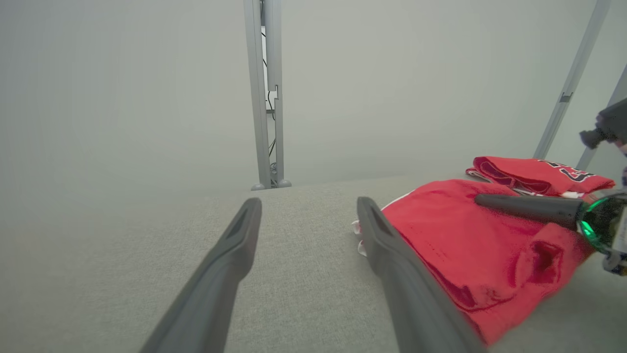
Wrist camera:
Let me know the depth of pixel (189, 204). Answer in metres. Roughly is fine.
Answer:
Around 0.35 metres.
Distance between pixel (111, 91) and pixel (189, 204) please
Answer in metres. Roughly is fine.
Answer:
Around 0.37 metres.
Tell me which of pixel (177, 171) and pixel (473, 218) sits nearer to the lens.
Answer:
Pixel (473, 218).
